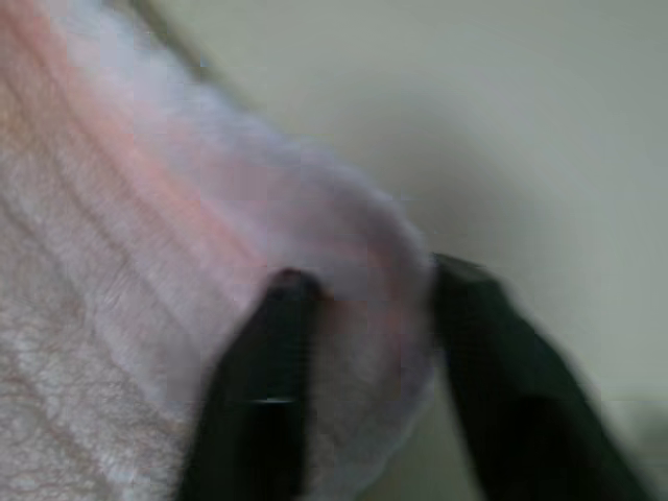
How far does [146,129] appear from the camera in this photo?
0.311ft

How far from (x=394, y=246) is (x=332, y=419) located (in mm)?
39

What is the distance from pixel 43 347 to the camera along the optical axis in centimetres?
7.8

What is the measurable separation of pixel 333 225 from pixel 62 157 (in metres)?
0.066

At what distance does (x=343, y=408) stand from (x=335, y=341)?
0.014 m

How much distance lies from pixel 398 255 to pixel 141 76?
7.2 cm

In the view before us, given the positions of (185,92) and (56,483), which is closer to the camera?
(56,483)

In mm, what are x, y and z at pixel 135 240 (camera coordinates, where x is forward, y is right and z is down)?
(94, -44, -2)

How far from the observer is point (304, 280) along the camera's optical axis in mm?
74

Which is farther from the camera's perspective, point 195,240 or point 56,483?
point 195,240

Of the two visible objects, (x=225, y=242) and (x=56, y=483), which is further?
(x=225, y=242)

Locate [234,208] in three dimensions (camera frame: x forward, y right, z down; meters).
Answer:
(0.094, -0.022, -0.010)

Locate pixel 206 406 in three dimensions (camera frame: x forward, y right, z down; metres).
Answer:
(0.062, -0.019, 0.024)

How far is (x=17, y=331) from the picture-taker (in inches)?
3.12

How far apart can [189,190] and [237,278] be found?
0.076 feet

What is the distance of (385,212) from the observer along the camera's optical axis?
87 mm

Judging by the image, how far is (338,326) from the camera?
0.091m

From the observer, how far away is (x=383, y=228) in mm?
85

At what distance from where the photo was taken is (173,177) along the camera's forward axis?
9.5 centimetres

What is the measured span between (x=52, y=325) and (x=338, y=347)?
0.190ft

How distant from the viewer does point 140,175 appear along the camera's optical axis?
0.096 meters
